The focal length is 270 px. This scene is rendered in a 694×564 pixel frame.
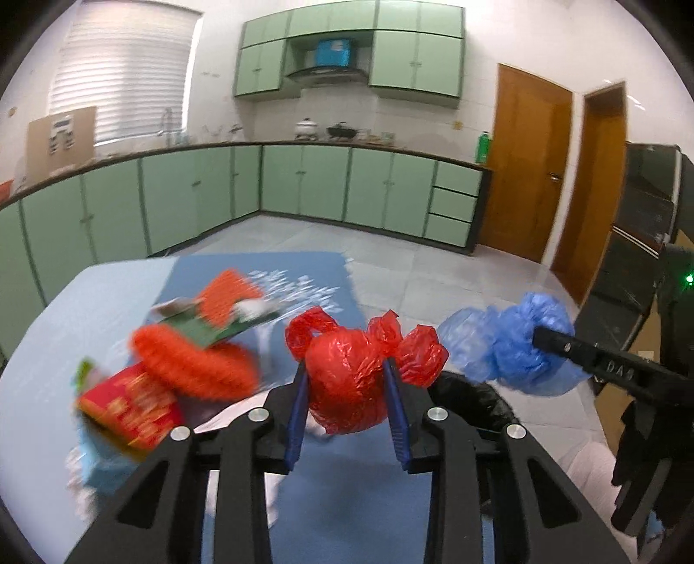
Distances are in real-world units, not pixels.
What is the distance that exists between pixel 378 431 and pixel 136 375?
20.0 centimetres

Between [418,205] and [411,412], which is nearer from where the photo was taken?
[411,412]

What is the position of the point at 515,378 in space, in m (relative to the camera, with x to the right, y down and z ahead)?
(0.135, 0.067, 0.175)

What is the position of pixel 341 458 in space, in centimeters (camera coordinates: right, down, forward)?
(-0.5, 12.5, 17.6)

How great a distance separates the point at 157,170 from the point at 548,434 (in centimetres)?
244.1

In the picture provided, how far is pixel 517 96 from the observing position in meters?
1.623

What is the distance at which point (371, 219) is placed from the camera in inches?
87.53

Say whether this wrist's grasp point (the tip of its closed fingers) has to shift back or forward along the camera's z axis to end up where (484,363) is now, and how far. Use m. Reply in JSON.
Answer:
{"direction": "forward", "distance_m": 0.046}

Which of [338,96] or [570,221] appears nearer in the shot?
[570,221]

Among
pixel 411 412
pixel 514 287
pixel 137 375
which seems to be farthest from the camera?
pixel 514 287

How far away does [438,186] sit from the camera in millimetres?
1905

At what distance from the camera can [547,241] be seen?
2.183m

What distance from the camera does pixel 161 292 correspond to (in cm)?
33.7

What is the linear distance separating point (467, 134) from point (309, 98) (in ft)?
5.541

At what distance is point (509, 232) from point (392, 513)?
282.8cm

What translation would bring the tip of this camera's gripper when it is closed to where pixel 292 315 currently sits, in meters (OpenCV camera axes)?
(-0.069, -0.009, 0.200)

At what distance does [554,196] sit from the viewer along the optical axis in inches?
76.90

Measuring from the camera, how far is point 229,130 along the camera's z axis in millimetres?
2248

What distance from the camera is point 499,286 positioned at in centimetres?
165.0

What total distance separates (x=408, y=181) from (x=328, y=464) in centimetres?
213.8

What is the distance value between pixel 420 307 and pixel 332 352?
1261mm

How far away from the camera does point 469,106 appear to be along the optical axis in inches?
73.09

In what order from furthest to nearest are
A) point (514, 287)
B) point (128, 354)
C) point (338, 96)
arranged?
point (338, 96) → point (514, 287) → point (128, 354)

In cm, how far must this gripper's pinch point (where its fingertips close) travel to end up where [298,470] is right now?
10.6

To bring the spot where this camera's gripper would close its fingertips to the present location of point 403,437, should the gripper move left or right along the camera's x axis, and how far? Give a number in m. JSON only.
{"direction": "right", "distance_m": 0.017}

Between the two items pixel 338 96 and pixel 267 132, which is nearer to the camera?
pixel 338 96

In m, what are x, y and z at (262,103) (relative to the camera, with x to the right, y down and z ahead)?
(-1.005, -2.265, 2.425)
